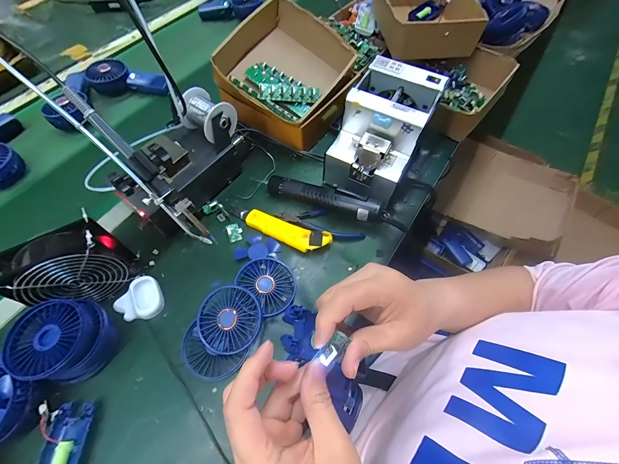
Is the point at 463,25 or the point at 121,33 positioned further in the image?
the point at 121,33

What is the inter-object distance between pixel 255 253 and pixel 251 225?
0.172 feet

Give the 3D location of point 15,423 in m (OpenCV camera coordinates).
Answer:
(-0.331, 0.216, 0.324)

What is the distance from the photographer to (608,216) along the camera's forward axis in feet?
2.814

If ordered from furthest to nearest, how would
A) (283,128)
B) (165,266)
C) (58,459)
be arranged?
(283,128) → (165,266) → (58,459)

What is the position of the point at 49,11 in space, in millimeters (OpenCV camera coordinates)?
(-739, -626, 817)

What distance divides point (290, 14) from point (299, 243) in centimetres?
45.5

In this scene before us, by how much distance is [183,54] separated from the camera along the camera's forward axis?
0.856 m

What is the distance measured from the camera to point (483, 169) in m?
0.943

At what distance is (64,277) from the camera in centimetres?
35.7

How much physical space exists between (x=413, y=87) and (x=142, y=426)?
0.592 metres

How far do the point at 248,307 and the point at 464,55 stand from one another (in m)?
0.671

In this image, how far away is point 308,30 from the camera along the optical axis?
56.4 centimetres

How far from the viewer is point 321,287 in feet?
1.421

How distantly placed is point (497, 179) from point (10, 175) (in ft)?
4.039

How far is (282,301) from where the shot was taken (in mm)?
408

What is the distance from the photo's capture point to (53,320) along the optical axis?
349 mm

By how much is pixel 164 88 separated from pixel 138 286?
18.11 inches

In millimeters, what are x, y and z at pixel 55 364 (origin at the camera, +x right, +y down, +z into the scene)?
(-286, 149, 325)

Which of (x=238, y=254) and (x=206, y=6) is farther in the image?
(x=206, y=6)

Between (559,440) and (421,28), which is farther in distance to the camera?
(421,28)

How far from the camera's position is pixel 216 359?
0.374 meters

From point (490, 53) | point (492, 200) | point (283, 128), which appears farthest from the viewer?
point (492, 200)
